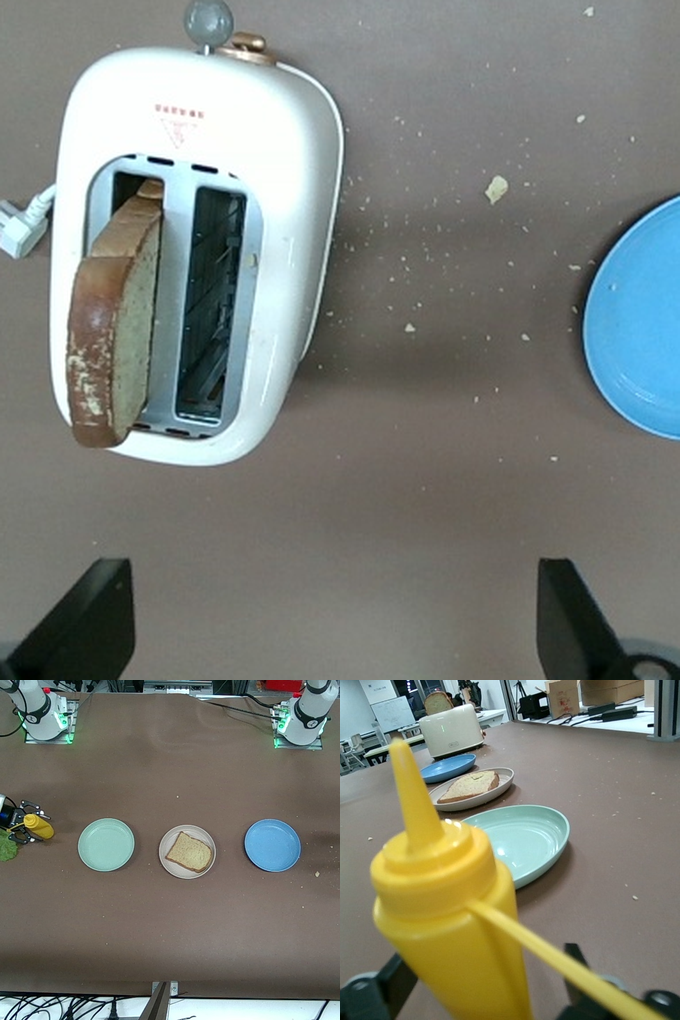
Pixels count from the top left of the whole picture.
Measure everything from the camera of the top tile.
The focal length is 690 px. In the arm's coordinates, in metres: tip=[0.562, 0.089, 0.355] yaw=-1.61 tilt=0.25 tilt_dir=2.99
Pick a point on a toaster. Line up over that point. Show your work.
Toaster: pixel (289, 147)
Going straight down, the gripper lands at: (379, 237)
Gap right in the image ≈ -0.038 m
Gap up in the image ≈ 0.081 m
Image right, in the arm's axes = (cos(yaw), sin(yaw)) = (cos(-1.61), sin(-1.61)) = (-0.039, -0.999)
Image up, in the arm's axes = (-sin(yaw), cos(yaw)) = (0.999, -0.039)
Move = gap right * image right + gap up * image up = -0.038 * (-0.039, -0.999) + 0.081 * (0.999, -0.039) = (0.082, 0.035) m
Goal = tip + move = (0.562, 0.089) + (0.082, 0.035) = (0.644, 0.124) m
Length of the move = sqrt(0.082^2 + 0.035^2) = 0.089 m
Lined up to begin with (within 0.02 m)? 0.089 >= 0.02, so no
